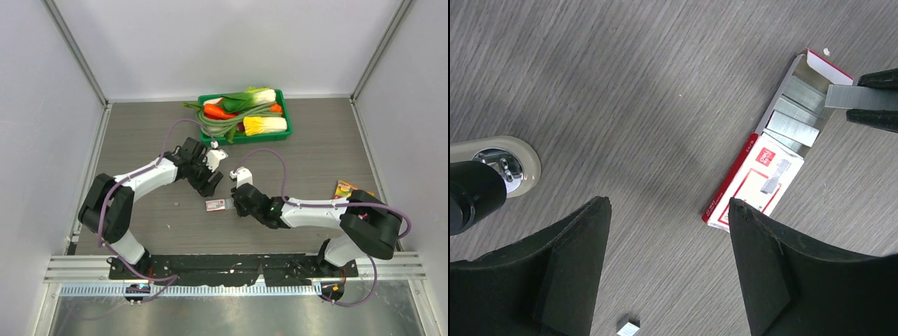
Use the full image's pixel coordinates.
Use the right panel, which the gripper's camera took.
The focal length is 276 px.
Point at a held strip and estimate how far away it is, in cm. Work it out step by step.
Location: (845, 95)
Endpoints: (860, 109), (862, 87)
Size in the image = √((862 − 860)² + (109 − 87)²) = 22 px
True size ≈ 1.2 cm
Depth = focal length × true size ÷ size in the image = 276 × 1.2 ÷ 22 = 15.1 cm
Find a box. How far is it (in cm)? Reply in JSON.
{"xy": [758, 178], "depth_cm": 17.9}
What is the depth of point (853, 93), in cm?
14.6
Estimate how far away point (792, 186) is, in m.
0.198
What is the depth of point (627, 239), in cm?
19.3
